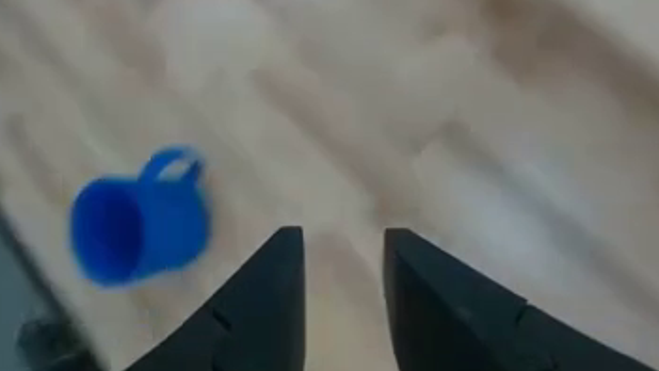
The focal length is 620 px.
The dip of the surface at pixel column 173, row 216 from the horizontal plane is 86°.
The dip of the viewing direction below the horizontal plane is 64°.
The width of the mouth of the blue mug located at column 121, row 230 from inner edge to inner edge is 7.9 centimeters.
